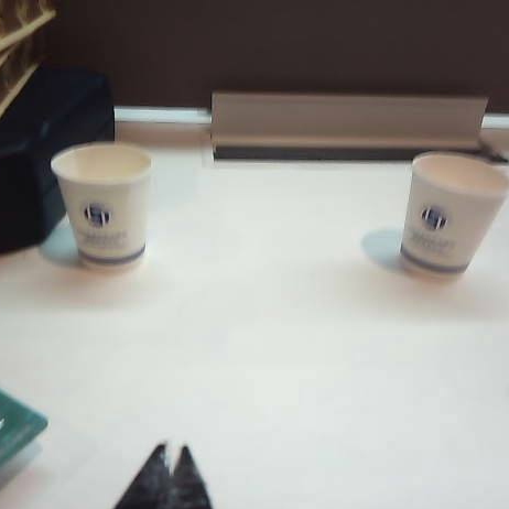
The estimate for the length of the paper cup at pixel (458, 192) is 4 inches.
Seen from the camera, the paper cup at pixel (458, 192) lies at a depth of 14 inches.
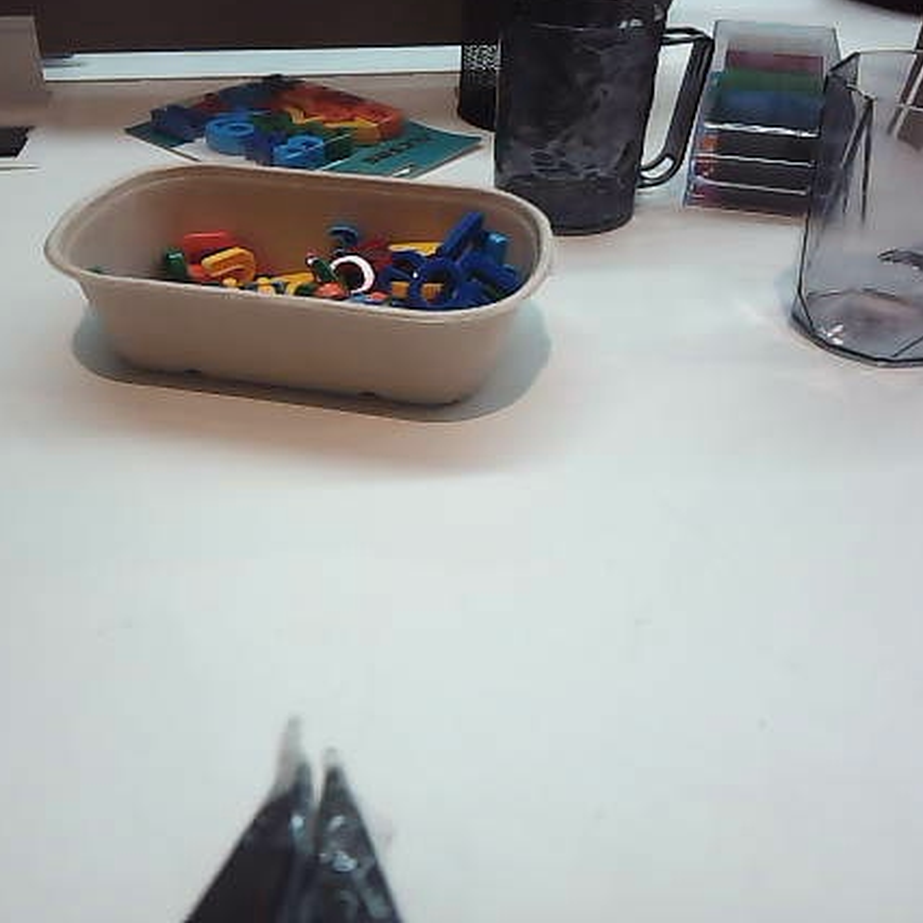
The estimate for the length of the white container at pixel (222, 332) is 7 inches.
Seen from the camera, the white container at pixel (222, 332) lies at a depth of 14 inches.
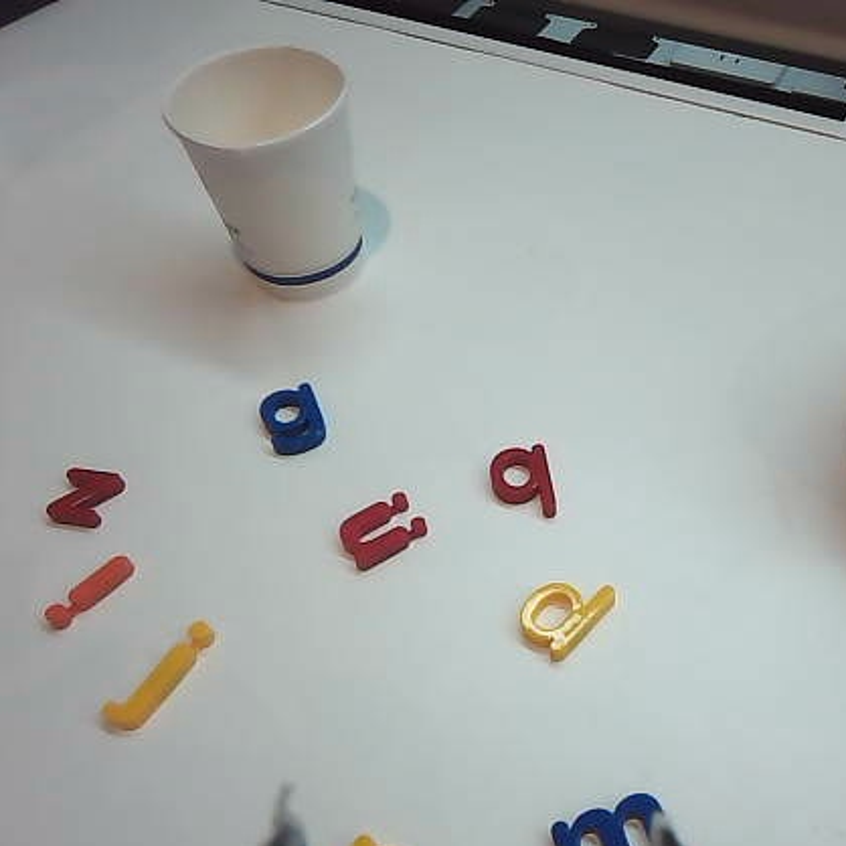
Seen from the camera, the white container at pixel (258, 116) lies at a depth of 16 inches.
